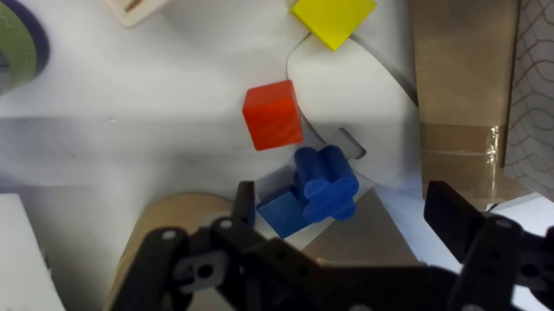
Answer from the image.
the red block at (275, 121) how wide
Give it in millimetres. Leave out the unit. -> 30
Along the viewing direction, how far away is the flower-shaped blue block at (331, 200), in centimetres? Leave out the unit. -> 19.4
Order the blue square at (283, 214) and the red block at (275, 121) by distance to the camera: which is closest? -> red block
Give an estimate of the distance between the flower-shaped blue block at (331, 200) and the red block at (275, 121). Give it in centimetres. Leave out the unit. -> 6.0
